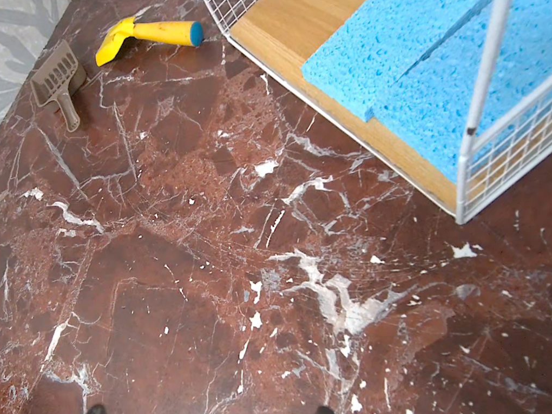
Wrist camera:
How far back from the lens is the worktop at [205, 251] in cm? Just the number.
32.0
How far back from the lens is the spot at [201, 112] in cm? Just the number.
39.1
How far back from the lens is the spot at [396, 345] in cm? Just the number.
24.6
How far back from the lens is the spot at [478, 42] in cm? Just the number.
27.5
How far back from the lens is the spot at [58, 251] in cm? Just the number.
38.9
How far back from the lens is the spot at [255, 188] in cm? Just the number.
32.8
Work out how far the spot at [201, 112] is from the spot at [396, 345]. (in cm) Just the number.
27.7
how far away is the spot at [19, 317] from the camera in this shot
(in cm) Just the number.
37.2
